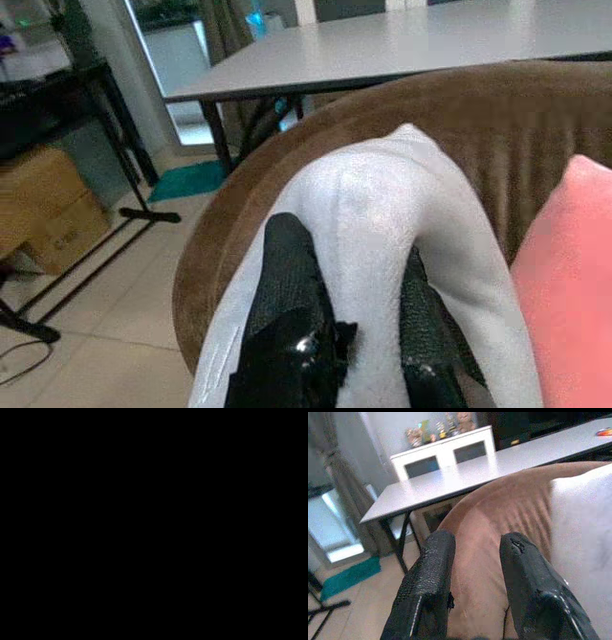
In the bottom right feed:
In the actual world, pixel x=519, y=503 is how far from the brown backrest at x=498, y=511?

approx 80 mm

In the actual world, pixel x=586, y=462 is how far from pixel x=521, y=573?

approx 768 mm

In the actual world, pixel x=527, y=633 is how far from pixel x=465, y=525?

approx 515 mm

